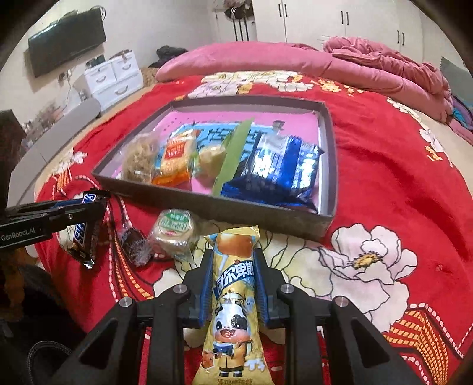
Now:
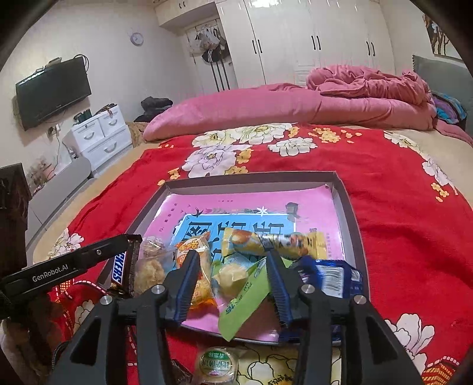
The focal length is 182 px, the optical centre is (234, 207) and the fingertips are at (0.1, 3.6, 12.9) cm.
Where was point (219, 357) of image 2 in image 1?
[179, 219]
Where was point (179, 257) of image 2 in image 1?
[168, 144]
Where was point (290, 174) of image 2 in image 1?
[280, 99]
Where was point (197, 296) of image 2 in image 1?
[175, 168]
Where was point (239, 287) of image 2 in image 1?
[218, 165]
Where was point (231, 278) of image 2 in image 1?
[211, 155]
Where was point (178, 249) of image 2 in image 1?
[169, 140]
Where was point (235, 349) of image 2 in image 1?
[197, 217]
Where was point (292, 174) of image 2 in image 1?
[282, 99]
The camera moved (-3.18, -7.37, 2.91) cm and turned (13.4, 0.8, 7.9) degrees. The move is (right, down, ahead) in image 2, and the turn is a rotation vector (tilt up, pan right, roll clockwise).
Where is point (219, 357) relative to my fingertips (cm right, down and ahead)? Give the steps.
Same point in image 1: (179, 219)
Lens distortion: too large to triangulate
Depth by eye ≈ 11.0 cm
Right of the camera ≈ -1.2 cm
Down from the camera ≈ 12.2 cm
From the fingertips = (right, down, depth) − fingertips = (-1.2, 12.2, 11.0) − (0.1, 3.6, 12.9) = (-1.3, 8.6, -1.9) cm
Would the fingertips close on that exact spot? no
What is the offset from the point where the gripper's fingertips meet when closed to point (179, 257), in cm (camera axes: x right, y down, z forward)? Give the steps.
Same point in image 1: (168, 144)
Lens distortion: too large to triangulate
Depth by eye ≈ 19.1 cm
Right of the camera ≈ -6.2 cm
Down from the camera ≈ 5.5 cm
From the fingertips = (right, down, depth) − fingertips = (-6.2, 5.5, 19.1) − (0.1, 3.6, 12.9) = (-6.3, 1.9, 6.2) cm
Would the fingertips close on that exact spot? no
